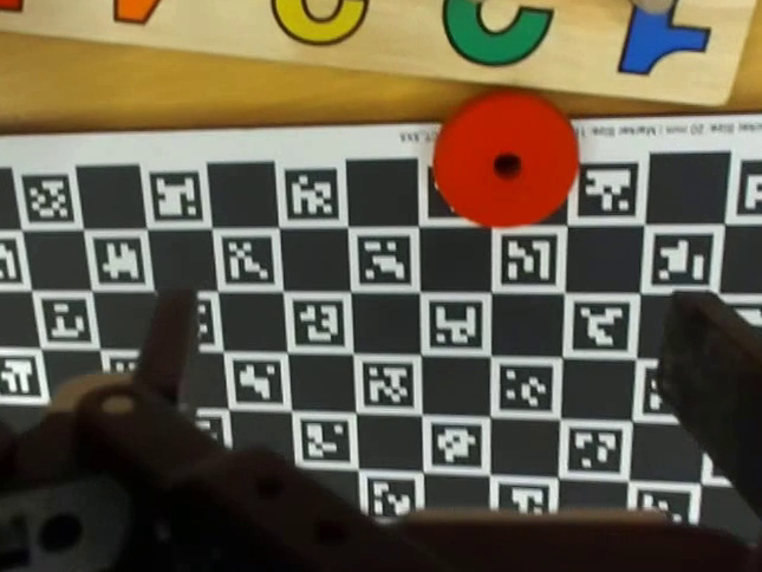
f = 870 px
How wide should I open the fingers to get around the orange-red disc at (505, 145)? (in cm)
3.6 centimeters

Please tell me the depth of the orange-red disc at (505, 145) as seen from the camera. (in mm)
224 millimeters

